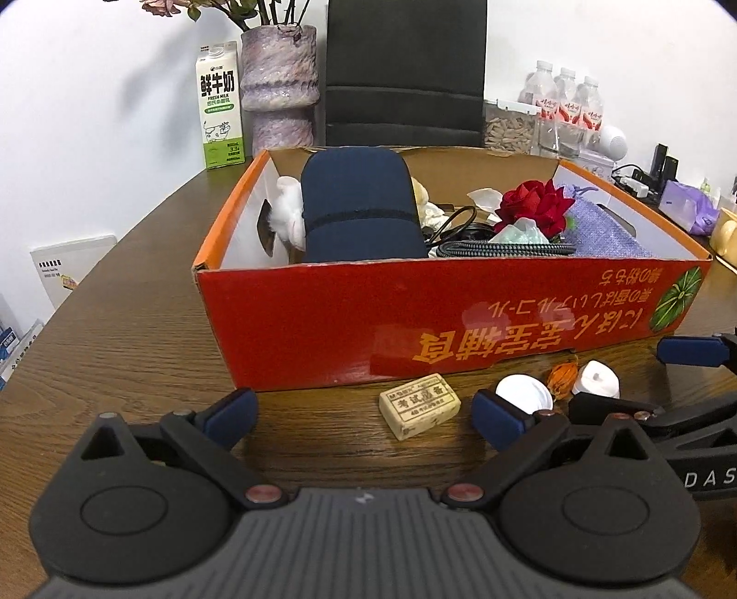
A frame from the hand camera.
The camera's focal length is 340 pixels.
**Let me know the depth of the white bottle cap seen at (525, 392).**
Somewhere near 15.2 cm.

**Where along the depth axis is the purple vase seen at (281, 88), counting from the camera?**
The depth is 44.5 cm.

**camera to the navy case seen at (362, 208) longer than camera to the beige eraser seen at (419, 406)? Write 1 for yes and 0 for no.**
1

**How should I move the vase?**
Grip it firmly around the body and keep it upright so the flowers don't tip it over.

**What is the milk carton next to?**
The vase of flowers

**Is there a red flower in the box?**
Yes, a red flower is in the box.

